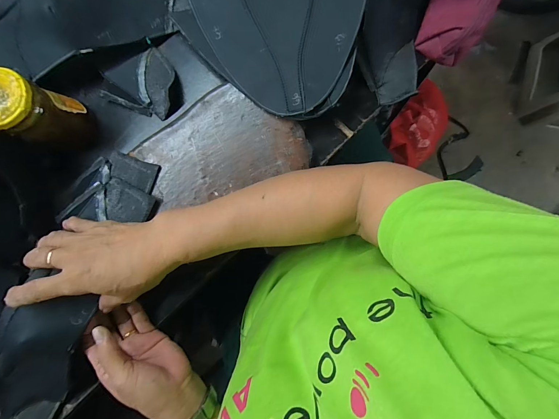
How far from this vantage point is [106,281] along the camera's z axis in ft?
0.890

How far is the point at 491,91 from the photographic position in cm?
102.4

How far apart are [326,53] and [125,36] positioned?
0.789 feet

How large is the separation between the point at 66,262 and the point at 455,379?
12.54 inches

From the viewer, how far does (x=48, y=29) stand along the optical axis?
0.984 ft

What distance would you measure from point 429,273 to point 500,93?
120.6 centimetres

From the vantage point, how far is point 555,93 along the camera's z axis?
3.159 feet

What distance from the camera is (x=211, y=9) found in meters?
0.325

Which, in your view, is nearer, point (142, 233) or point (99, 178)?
point (142, 233)

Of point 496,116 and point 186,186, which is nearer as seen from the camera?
point 186,186

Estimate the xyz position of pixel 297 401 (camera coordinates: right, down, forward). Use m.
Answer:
(0.014, 0.145, 0.228)

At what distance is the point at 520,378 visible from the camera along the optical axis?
12.0 cm

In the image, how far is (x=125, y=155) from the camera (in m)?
0.350

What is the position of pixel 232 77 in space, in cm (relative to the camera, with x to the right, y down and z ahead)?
(-5.7, -15.9, 33.9)

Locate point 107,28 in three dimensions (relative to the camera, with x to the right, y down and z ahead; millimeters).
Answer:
(-200, -211, 327)

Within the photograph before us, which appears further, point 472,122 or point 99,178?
point 472,122

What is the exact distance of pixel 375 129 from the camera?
46.8 cm

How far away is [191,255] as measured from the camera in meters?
0.273

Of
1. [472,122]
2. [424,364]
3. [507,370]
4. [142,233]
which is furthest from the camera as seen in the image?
[472,122]

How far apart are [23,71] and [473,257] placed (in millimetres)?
469

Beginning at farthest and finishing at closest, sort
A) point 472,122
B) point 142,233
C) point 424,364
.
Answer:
point 472,122 > point 142,233 > point 424,364

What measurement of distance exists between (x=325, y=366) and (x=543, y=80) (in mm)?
1351

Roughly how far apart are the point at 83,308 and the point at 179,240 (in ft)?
0.500
